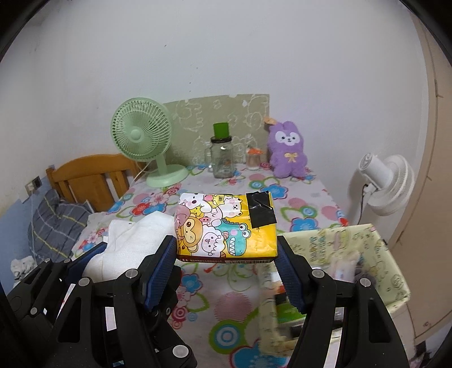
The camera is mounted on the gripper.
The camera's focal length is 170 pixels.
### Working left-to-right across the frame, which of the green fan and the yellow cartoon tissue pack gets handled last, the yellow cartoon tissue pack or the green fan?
the yellow cartoon tissue pack

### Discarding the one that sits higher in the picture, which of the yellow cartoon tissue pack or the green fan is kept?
the yellow cartoon tissue pack

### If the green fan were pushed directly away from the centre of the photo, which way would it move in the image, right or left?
left

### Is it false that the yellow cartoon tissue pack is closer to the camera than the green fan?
no

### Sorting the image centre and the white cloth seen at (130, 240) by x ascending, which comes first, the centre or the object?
the object

